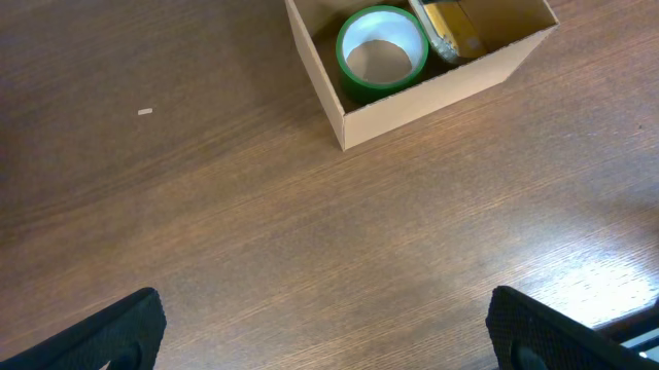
measured depth of the surface at (449, 115)	36.3 centimetres
measured depth of the surface at (66, 155)	38.0 centimetres
measured depth of the surface at (555, 204)	34.1 centimetres
measured depth of the surface at (550, 140)	35.2 centimetres
measured depth of the surface at (413, 47)	34.0 centimetres
measured depth of the surface at (280, 44)	38.7 centimetres
measured distance the surface at (66, 155) to the surface at (550, 140)	53.8 centimetres
